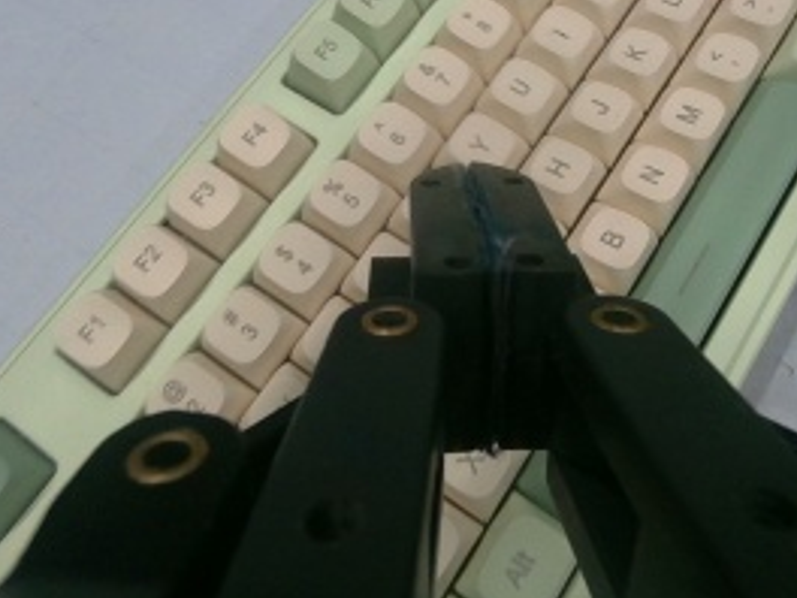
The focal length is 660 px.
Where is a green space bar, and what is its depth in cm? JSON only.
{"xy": [713, 237], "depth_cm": 14.5}
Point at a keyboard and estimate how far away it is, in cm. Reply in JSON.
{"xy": [647, 49], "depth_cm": 16.2}
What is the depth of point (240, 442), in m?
0.06
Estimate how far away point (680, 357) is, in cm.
7.1
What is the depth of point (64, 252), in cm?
19.6
